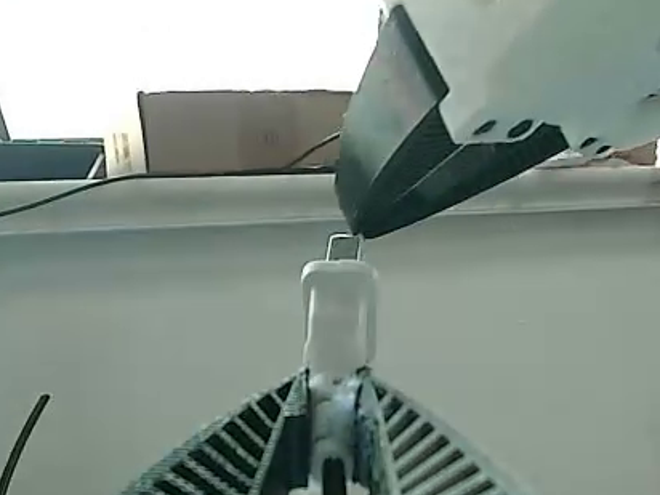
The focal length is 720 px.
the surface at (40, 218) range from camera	41 cm
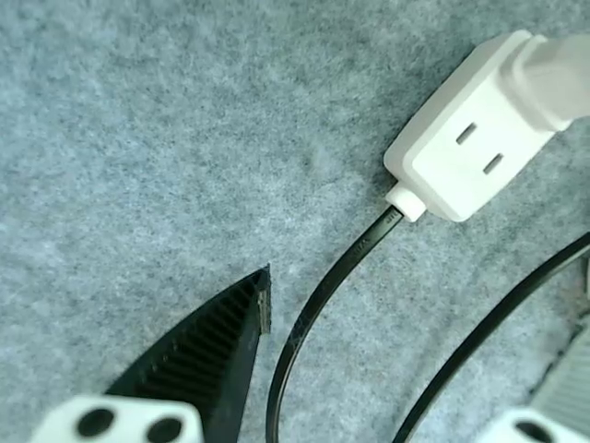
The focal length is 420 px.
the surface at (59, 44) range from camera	11 cm
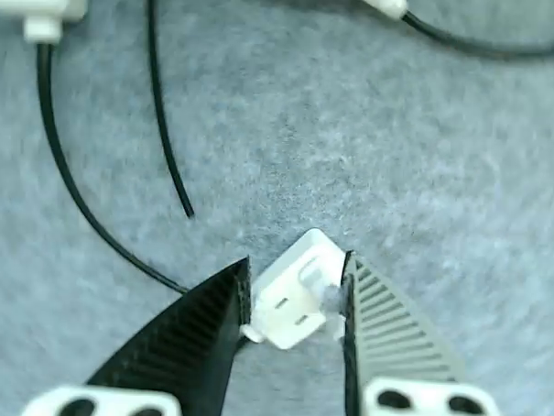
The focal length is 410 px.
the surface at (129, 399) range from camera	7 cm
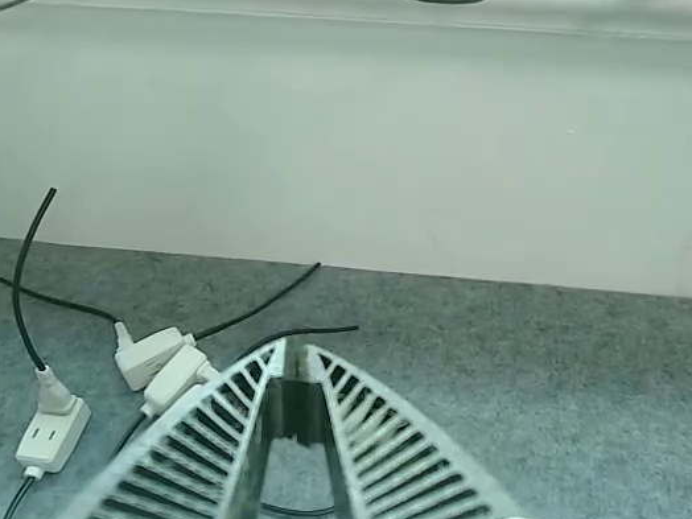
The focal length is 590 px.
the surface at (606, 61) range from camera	36 cm
